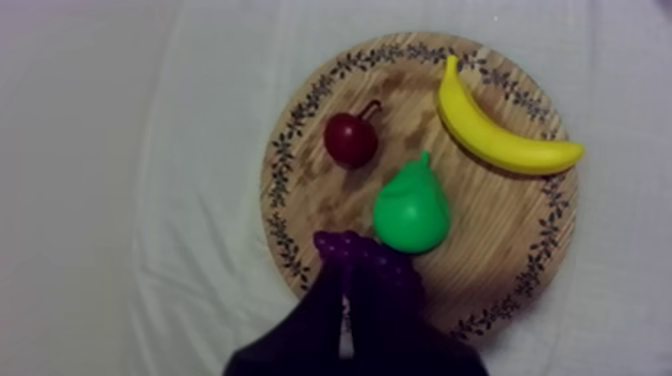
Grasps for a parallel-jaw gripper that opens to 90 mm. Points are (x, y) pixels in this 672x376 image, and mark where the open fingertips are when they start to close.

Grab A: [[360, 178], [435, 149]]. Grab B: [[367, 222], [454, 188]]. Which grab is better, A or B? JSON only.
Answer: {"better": "B", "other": "slips"}

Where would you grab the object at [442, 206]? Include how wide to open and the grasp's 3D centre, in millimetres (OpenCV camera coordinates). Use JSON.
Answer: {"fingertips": [[367, 219], [453, 185]], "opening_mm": 86, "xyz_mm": [68, 11, 350]}

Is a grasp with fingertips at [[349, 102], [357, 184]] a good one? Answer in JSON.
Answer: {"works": true}

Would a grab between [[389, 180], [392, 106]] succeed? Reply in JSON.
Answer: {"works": false, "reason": "misses"}

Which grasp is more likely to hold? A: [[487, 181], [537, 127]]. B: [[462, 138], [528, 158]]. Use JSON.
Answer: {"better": "A", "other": "too_narrow"}

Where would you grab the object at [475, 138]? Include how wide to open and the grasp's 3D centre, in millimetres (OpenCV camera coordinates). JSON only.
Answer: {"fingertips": [[466, 164], [502, 118]], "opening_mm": 56, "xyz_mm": [139, -46, 339]}

